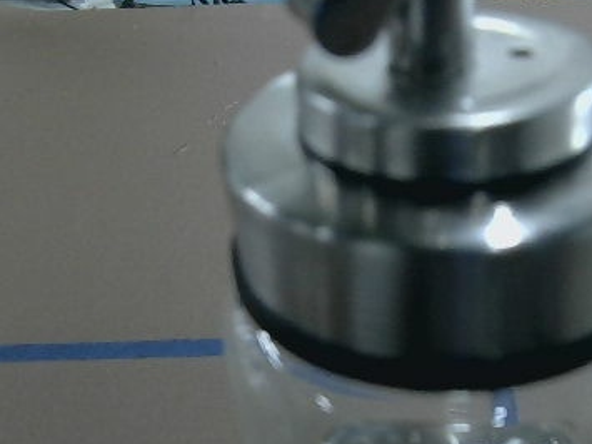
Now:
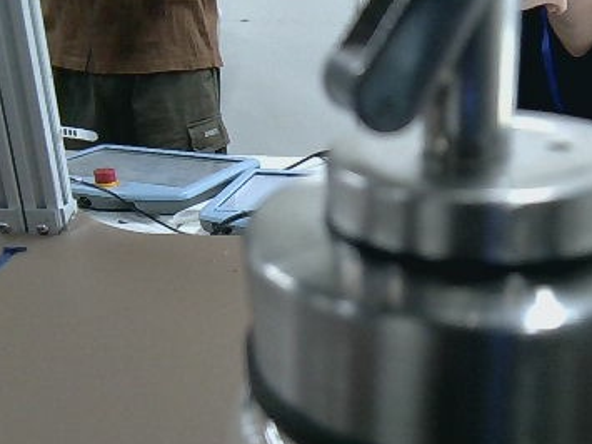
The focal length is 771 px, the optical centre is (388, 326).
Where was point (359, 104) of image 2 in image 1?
moved
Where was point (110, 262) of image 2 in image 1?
[9, 44]
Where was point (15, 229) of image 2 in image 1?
out of view
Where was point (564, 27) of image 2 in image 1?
out of view
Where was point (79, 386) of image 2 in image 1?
out of view
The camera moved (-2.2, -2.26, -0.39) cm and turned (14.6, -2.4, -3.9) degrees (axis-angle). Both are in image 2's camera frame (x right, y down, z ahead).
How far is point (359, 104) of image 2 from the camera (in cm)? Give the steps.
In image 1: it moved, so can't triangulate
Estimated depth ≈ 27.3 cm
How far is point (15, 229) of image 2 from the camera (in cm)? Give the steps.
In image 1: out of view, so can't triangulate
Estimated depth ≈ 63.9 cm
